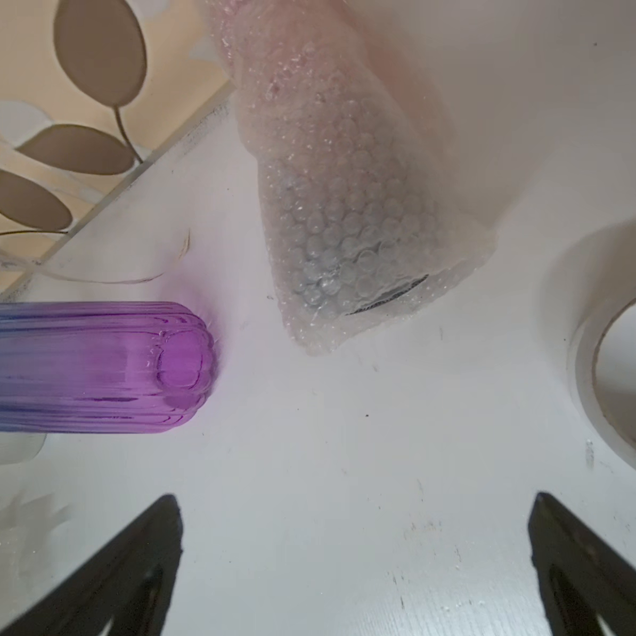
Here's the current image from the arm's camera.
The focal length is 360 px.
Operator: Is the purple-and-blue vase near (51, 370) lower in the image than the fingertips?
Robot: no
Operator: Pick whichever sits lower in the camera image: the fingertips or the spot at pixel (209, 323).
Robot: the fingertips
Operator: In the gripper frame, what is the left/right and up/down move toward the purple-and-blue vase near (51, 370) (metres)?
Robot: left by 0.180 metres; down by 0.037 metres
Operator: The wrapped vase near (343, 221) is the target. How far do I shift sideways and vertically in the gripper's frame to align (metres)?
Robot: left by 0.002 metres; up by 0.049 metres
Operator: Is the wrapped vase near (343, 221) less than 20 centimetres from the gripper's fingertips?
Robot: yes
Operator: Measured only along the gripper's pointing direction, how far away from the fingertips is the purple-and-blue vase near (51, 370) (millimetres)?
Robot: 115 millimetres
